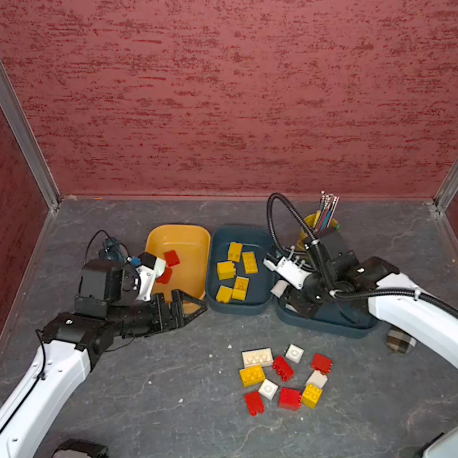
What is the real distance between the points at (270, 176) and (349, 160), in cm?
23.1
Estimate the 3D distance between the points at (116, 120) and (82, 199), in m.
0.310
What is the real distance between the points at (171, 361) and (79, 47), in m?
0.740
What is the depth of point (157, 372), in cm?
89.9
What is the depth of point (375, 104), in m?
1.034
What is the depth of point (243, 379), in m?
0.883
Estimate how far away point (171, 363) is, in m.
0.913
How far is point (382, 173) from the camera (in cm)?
121.3
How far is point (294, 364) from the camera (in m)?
0.913
